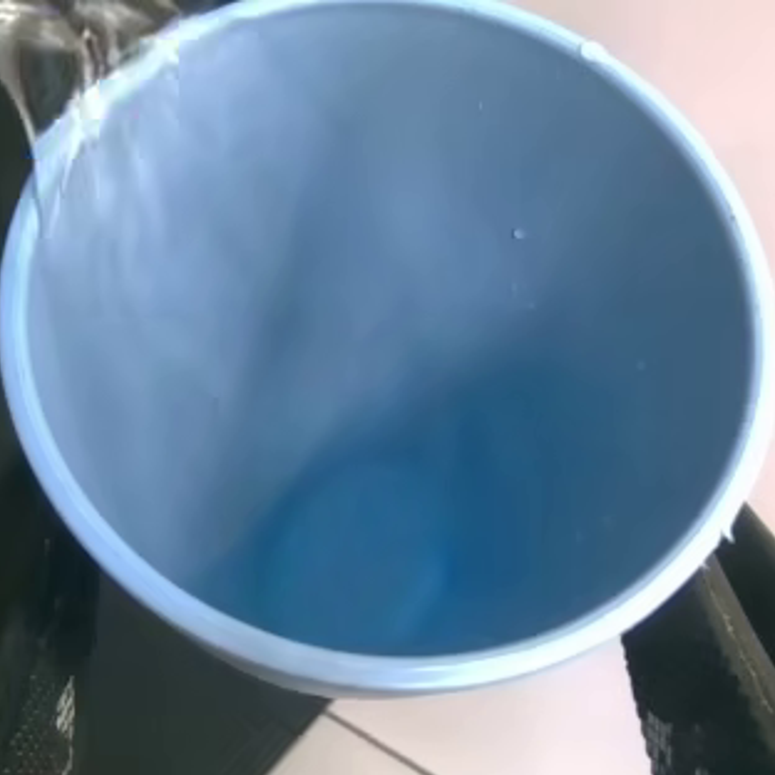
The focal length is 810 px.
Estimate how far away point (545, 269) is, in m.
0.111
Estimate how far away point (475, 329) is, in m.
0.123
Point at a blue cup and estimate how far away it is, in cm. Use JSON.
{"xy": [398, 373], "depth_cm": 13.4}
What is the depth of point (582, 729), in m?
0.453
